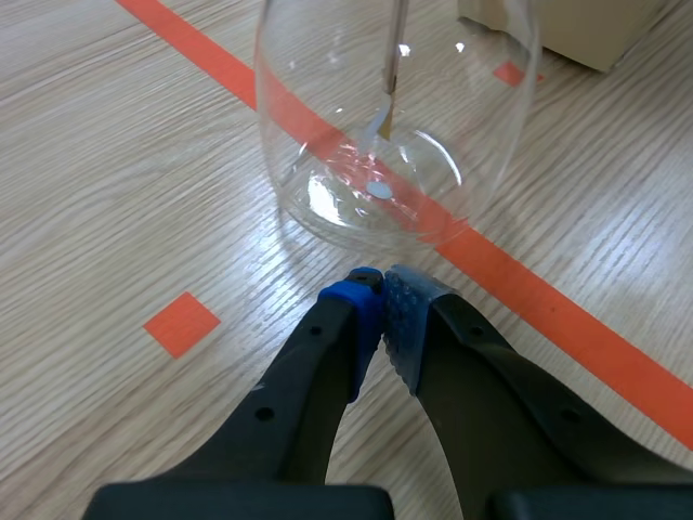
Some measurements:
Of pixel (646, 237) and pixel (361, 95), the more distant from the viewpoint is pixel (361, 95).
For pixel (561, 115) versus pixel (418, 453), closer to the camera is pixel (418, 453).
The vector from pixel (604, 459) to pixel (154, 80) has a length of 25.3 cm.
Of pixel (211, 233) and pixel (154, 80), the camera is farther from pixel (154, 80).
The z-distance from the camera to pixel (604, 459) is 7.2 cm.
Pixel (561, 115) and pixel (361, 95) sit about 10.3 cm from each other.
